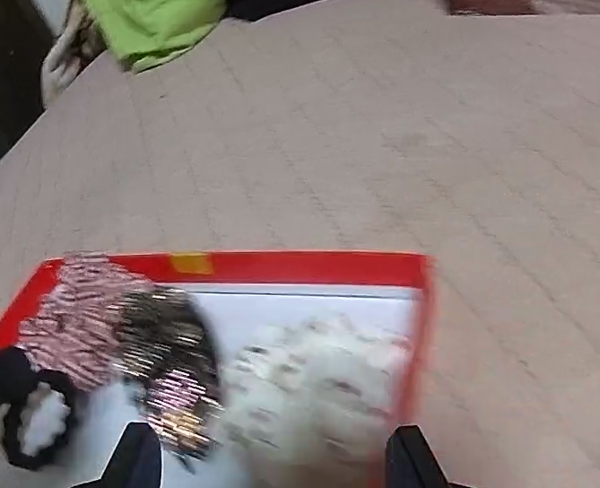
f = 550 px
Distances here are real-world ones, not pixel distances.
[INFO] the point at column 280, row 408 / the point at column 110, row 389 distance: 13 centimeters
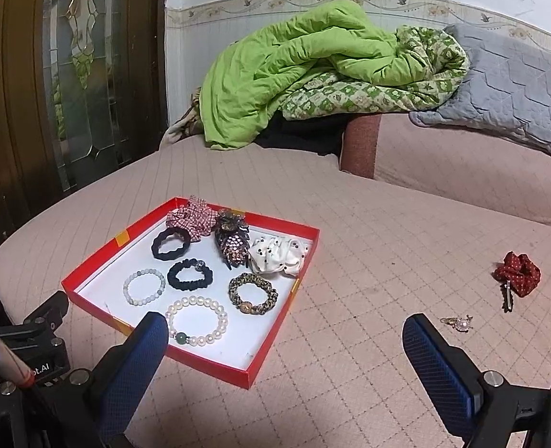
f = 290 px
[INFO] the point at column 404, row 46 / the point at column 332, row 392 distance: 83 centimeters
